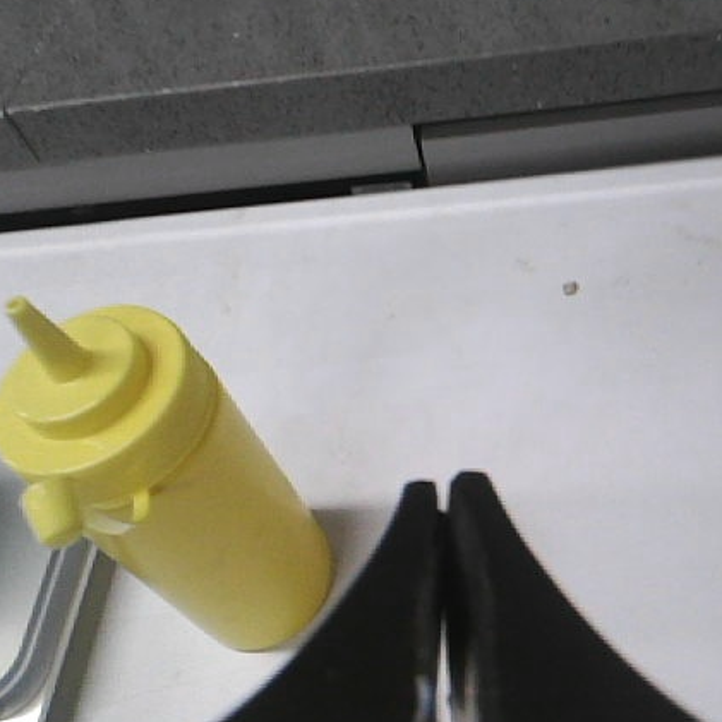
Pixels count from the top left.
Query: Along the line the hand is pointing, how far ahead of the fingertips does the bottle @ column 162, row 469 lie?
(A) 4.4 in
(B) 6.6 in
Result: (A) 4.4 in
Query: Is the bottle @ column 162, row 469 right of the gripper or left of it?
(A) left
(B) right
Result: (A) left
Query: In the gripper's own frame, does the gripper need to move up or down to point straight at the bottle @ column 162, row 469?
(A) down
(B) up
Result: (A) down
